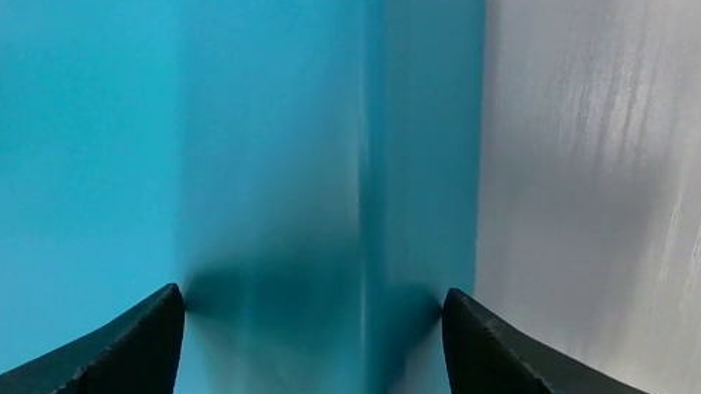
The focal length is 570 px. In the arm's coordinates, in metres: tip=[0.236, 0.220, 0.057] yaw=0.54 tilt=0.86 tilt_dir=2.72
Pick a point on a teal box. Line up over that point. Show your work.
Teal box: at (210, 90)
Going straight down, the gripper lands at: (312, 305)
Offset right in the image: about -0.013 m
Offset up in the image: about 0.054 m
Image right, in the arm's axes = (cos(yaw), sin(yaw)) = (cos(0.54), sin(0.54)) = (0.858, 0.514)
Image up, in the arm's axes = (-sin(yaw), cos(yaw)) = (-0.514, 0.858)
Move = offset right * image right + offset up * image up = -0.013 * (0.858, 0.514) + 0.054 * (-0.514, 0.858) = (-0.039, 0.040) m
Target = tip + move = (0.236, 0.220) + (-0.039, 0.040) = (0.197, 0.260) m
Length of the move = sqrt((-0.039)^2 + 0.040^2) = 0.056 m
Already lined up (within 0.02 m)? 0.056 >= 0.02, so no
